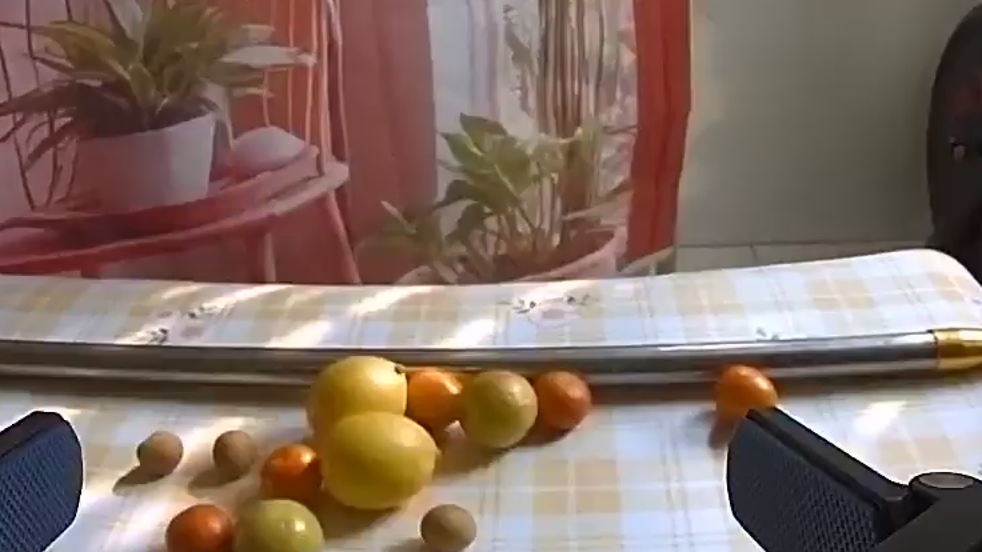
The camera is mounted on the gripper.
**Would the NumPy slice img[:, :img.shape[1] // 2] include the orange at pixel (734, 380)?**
No.

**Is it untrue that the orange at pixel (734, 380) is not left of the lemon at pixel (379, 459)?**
No.

